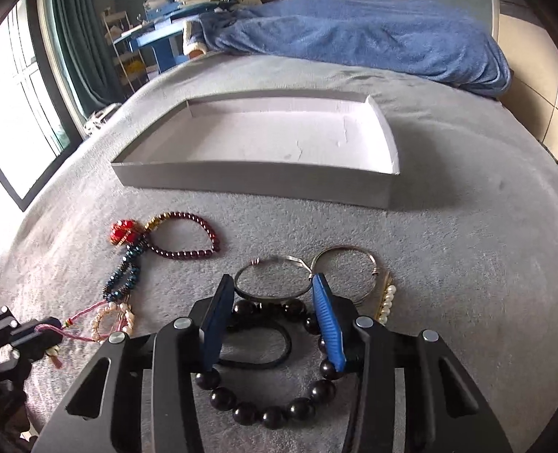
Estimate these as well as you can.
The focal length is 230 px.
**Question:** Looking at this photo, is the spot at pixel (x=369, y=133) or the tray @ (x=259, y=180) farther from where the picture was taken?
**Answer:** The spot at pixel (x=369, y=133).

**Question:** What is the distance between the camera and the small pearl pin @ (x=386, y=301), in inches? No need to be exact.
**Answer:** 5 in.

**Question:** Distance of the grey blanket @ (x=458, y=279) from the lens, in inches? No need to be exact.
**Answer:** 5 in.

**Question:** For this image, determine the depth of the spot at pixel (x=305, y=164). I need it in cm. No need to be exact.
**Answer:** 16 cm.

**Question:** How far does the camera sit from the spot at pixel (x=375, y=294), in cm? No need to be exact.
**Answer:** 13 cm.

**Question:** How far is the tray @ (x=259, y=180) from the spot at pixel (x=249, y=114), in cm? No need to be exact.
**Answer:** 19 cm.

